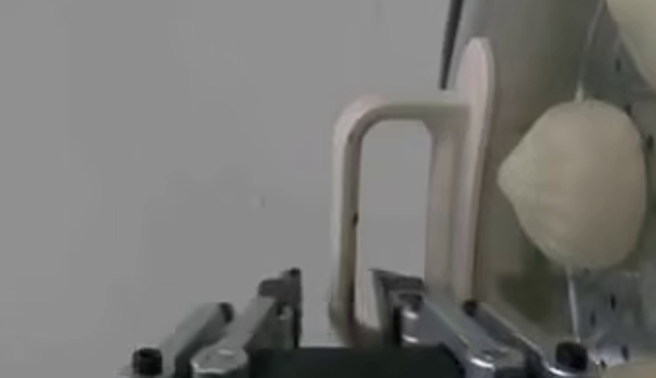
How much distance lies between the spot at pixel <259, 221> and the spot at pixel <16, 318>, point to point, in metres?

0.229 m

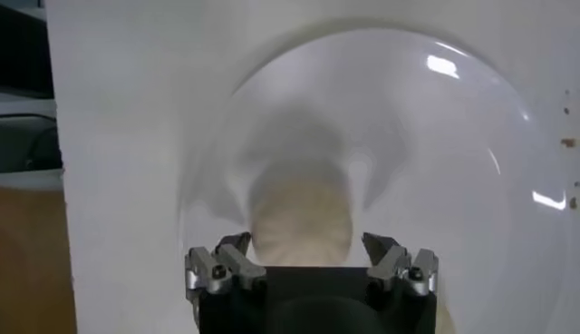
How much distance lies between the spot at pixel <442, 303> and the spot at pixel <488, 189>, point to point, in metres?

0.106 m

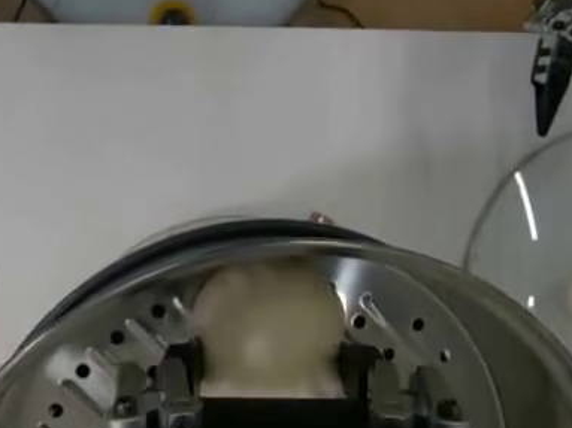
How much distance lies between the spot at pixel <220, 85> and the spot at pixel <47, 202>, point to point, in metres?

0.157 m

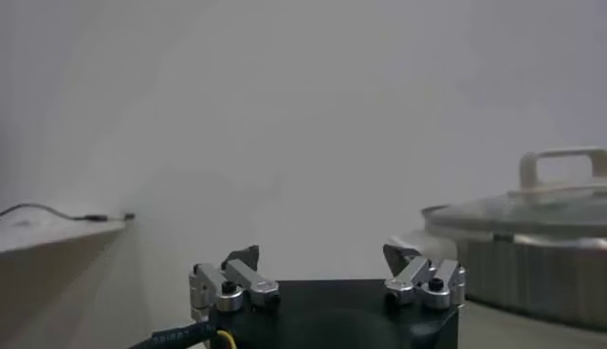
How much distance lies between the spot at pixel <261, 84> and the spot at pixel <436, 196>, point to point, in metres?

0.431 m

